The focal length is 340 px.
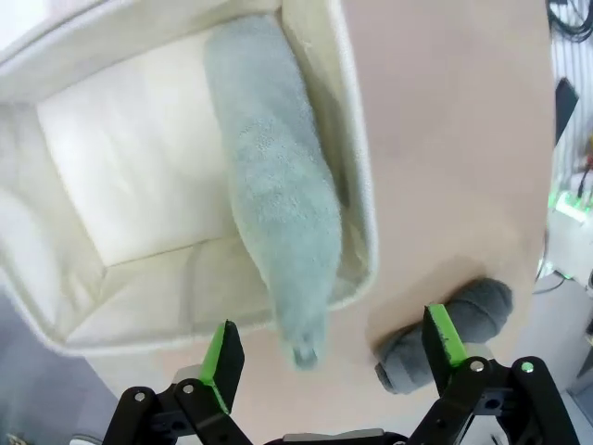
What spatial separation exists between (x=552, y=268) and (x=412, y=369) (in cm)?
51.0

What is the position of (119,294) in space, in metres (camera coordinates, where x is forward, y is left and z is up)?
(0.276, 0.161, -0.062)

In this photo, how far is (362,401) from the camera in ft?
1.667

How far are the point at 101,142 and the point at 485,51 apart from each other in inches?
15.98

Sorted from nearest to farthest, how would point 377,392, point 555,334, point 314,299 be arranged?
point 314,299
point 377,392
point 555,334

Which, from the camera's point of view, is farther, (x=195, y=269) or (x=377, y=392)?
(x=377, y=392)

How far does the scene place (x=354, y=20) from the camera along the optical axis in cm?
26.5

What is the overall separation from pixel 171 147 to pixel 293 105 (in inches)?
5.39

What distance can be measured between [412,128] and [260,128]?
0.617 ft

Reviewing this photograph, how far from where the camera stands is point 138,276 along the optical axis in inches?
11.61

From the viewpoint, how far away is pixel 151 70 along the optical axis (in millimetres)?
260

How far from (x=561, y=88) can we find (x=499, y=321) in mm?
459

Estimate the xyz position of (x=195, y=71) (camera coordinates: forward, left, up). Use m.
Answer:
(0.266, 0.088, 0.136)

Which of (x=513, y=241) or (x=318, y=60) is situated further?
(x=513, y=241)

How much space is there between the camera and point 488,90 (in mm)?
308

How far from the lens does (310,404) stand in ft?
1.615

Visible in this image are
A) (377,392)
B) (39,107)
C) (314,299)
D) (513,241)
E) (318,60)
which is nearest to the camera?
(314,299)

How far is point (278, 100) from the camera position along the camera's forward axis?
21.4 centimetres

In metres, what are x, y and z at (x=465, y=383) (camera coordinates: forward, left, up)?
(0.082, -0.049, -0.046)

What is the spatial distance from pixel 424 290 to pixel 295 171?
0.306 metres

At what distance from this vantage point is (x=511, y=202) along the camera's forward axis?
37.7 centimetres

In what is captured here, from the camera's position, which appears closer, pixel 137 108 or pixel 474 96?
pixel 137 108

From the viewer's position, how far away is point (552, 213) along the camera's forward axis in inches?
21.38
